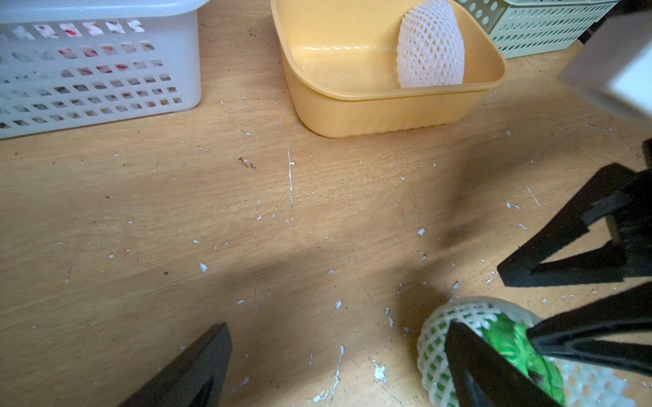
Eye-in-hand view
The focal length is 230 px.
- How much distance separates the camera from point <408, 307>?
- Roughly 0.189 meters
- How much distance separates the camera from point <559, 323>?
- Roughly 0.115 meters
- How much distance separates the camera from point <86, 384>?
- Roughly 0.136 meters
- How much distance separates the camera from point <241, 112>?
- Roughly 0.237 meters
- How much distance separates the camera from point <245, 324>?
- Roughly 0.163 meters
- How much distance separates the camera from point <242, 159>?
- Roughly 0.215 meters
